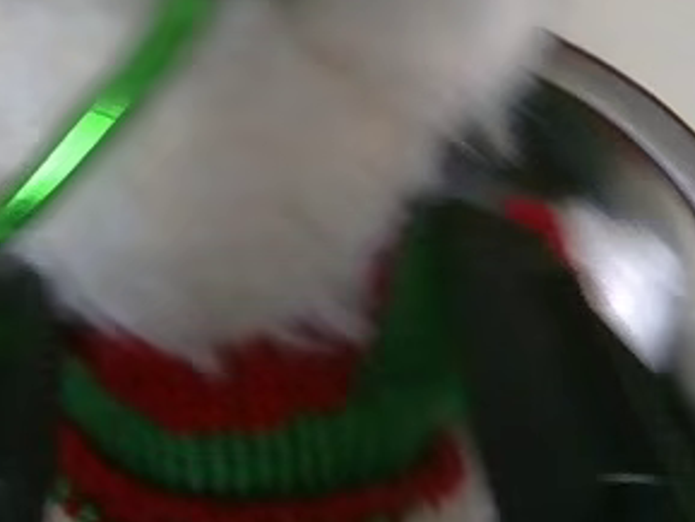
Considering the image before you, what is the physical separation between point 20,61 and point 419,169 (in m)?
0.04

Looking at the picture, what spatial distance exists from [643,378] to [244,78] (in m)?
0.04

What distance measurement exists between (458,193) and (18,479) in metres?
0.05

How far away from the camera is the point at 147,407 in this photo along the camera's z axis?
107mm

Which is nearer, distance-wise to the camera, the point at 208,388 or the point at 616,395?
the point at 616,395

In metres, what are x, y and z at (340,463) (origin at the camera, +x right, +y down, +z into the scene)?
(-0.001, 0.023, 0.112)

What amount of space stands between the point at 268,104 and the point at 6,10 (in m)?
0.03

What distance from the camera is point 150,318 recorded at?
0.10m

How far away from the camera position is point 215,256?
0.10 m

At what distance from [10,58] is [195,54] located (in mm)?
20

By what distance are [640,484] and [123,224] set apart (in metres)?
0.05

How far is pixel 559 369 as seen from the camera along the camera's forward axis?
8.6 cm

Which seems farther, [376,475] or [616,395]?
[376,475]

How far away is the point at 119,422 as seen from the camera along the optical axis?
4.24 inches

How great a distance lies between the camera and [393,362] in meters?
0.11

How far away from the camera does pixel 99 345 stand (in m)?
0.10

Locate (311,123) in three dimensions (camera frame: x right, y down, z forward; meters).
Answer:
(-0.004, -0.014, 0.094)

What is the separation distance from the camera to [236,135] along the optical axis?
0.306ft

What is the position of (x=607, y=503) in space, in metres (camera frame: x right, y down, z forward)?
(0.019, 0.018, 0.079)

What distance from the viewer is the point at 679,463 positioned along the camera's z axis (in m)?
0.08
